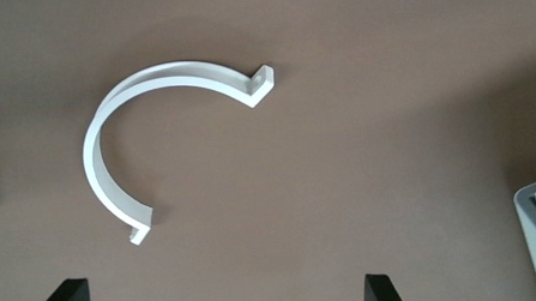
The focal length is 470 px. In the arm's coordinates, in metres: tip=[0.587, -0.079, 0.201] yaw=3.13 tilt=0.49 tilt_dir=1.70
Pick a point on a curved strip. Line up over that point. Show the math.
Curved strip: pixel (203, 74)
Where the gripper would land: (221, 38)
Gap right in the picture ≈ -0.015 m
Gap up in the picture ≈ -0.022 m
Picture right, in the arm's axes = (cos(yaw), sin(yaw)) = (cos(3.13), sin(3.13)) = (-1.000, 0.012)
Picture up, in the arm's axes = (-sin(yaw), cos(yaw)) = (-0.012, -1.000)
Move = gap right × picture right + gap up × picture up = -0.015 × (-1.000, 0.012) + (-0.022) × (-0.012, -1.000) = (0.015, 0.022) m
Goal = tip + move = (0.587, -0.079) + (0.015, 0.022) = (0.602, -0.057) m
Length of the move = √(0.015² + 0.022²) = 0.027 m
Lined up before the move (within 0.02 m)? 0.027 ≥ 0.02, so no
